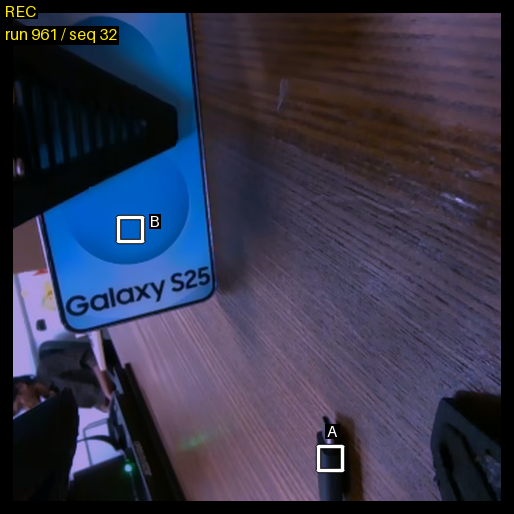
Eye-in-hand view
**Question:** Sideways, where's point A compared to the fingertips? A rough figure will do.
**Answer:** 2 cm to the right

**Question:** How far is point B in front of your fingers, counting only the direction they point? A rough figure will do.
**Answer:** About 9 cm

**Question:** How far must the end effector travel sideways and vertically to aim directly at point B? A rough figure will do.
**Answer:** 5 cm to the left; 1 cm up

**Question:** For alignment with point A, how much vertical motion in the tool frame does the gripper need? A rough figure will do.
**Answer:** 4 cm down

